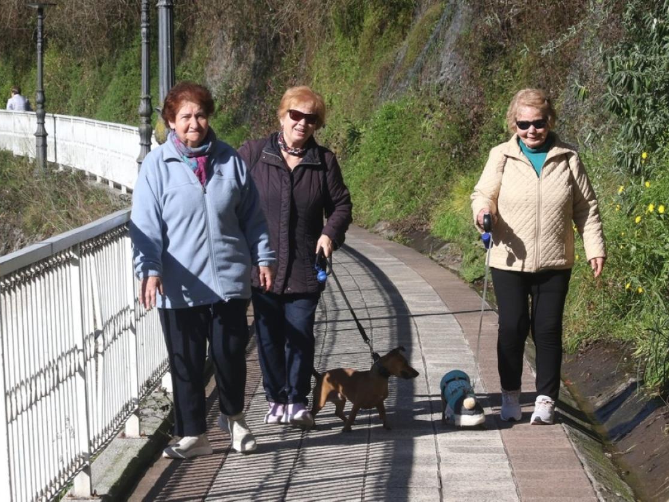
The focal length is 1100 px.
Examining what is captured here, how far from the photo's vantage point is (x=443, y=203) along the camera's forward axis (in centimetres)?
1508

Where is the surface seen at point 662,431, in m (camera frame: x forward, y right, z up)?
(5.58, 1.66, -0.92)

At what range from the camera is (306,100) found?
5566 mm

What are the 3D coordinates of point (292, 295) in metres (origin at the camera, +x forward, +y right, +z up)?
(5.76, -0.22, -0.23)

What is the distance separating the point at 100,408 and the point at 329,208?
63.6 inches

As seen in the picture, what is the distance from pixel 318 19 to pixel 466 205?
498 inches

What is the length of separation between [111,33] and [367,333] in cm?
3219

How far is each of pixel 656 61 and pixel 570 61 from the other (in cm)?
553

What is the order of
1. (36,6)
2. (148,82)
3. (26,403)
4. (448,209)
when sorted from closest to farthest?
(26,403) → (448,209) → (148,82) → (36,6)

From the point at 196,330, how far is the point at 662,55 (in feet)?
18.0

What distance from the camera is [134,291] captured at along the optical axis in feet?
18.8

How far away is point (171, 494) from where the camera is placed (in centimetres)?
488

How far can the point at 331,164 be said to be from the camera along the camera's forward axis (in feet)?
19.0

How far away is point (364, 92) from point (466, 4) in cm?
452

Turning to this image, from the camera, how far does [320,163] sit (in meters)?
5.71

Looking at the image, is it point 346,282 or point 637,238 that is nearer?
point 637,238

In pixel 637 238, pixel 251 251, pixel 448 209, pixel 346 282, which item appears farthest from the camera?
pixel 448 209

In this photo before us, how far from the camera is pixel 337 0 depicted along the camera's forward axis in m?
24.0

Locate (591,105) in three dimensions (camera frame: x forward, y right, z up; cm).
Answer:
(1201, 280, 159)

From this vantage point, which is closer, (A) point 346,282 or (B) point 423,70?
(A) point 346,282

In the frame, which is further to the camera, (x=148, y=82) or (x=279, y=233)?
(x=148, y=82)

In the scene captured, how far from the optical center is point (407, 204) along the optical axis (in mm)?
16551

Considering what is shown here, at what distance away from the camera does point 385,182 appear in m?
17.7
